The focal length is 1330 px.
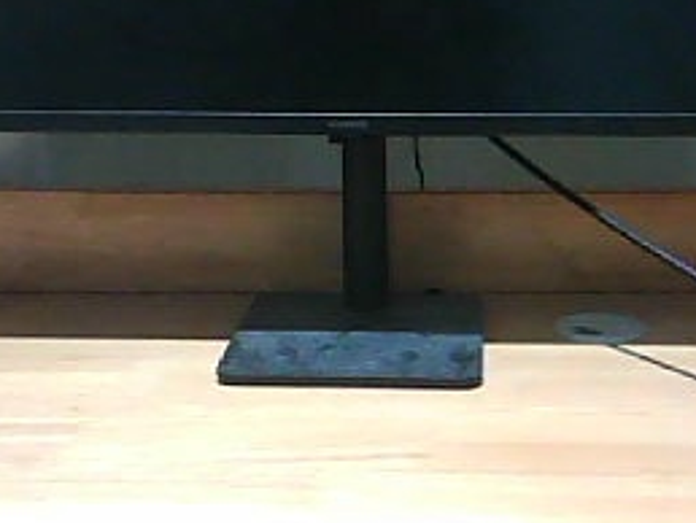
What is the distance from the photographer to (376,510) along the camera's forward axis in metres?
0.698

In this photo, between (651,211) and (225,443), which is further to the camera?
(651,211)

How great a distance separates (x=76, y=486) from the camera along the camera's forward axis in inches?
28.94

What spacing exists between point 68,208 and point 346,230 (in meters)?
0.225

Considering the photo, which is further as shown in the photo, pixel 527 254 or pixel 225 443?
pixel 527 254

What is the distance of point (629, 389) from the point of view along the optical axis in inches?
33.66

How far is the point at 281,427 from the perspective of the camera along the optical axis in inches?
31.75

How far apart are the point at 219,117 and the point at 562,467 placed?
328 mm

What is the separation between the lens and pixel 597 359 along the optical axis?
0.909 metres

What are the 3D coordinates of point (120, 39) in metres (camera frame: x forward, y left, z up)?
(0.880, 0.144, 0.142)

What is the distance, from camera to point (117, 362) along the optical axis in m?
0.920

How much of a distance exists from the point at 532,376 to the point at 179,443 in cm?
24.3

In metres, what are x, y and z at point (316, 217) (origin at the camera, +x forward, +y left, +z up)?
(1.044, 0.022, 0.034)

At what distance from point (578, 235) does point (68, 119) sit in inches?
15.79

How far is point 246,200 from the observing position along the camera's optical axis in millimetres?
1048

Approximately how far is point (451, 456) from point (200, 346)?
0.259 m

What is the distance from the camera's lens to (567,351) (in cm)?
92.7

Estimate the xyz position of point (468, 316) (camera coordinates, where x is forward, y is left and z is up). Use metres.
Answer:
(0.980, -0.090, -0.041)

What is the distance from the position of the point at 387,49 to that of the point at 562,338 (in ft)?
0.801

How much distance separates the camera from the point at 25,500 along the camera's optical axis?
2.356ft
